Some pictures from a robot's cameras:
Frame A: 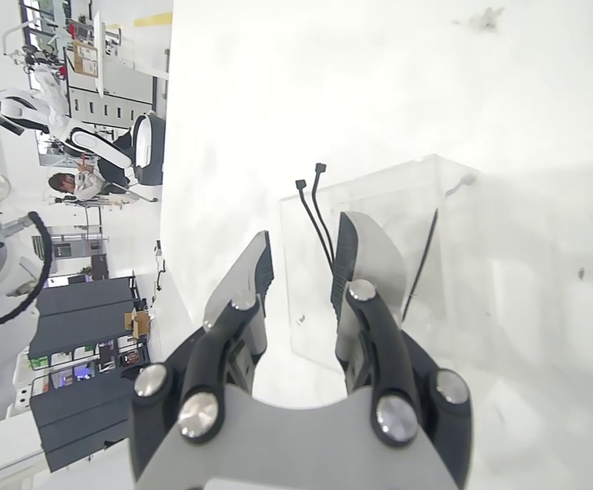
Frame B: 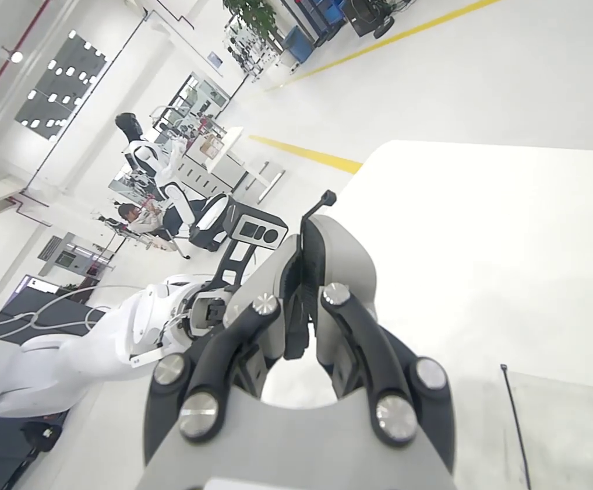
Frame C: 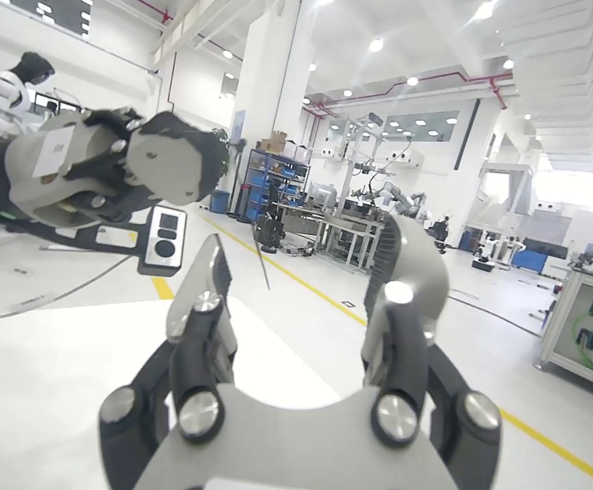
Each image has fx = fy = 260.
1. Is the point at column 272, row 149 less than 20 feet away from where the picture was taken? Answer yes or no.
yes
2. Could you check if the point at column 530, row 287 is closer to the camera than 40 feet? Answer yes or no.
yes
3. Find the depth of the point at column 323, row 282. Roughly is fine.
~11 feet
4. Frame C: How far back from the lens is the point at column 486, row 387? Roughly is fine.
~6 feet
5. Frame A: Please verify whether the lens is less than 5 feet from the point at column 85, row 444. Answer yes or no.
no
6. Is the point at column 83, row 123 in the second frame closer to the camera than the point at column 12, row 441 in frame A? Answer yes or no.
no
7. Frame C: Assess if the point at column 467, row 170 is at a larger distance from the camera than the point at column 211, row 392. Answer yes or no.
yes
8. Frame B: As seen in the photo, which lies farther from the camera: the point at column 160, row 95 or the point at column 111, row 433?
the point at column 160, row 95
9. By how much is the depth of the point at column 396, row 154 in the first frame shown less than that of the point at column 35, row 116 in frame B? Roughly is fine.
16 feet
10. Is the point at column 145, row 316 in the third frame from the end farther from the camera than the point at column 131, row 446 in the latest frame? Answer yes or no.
yes
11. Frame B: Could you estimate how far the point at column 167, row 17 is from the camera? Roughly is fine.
~17 feet
